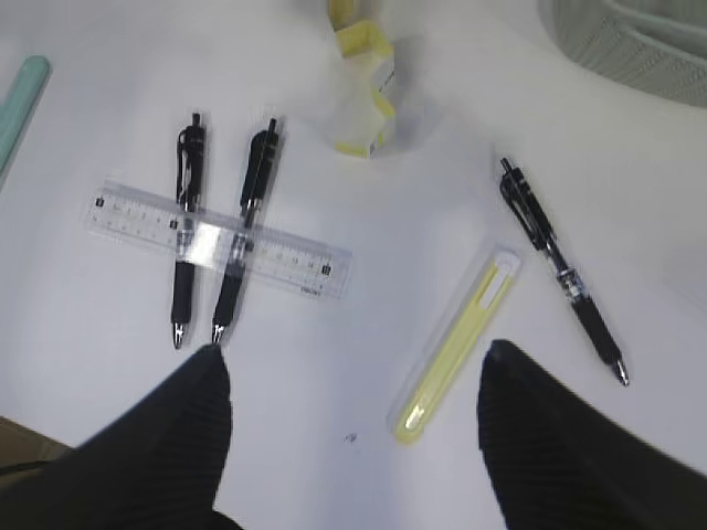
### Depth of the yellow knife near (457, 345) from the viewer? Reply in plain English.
I'd say 12.7 inches.

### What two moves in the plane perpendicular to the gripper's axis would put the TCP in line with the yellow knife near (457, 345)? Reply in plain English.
You'd move 2.6 inches to the right and 4.5 inches down.

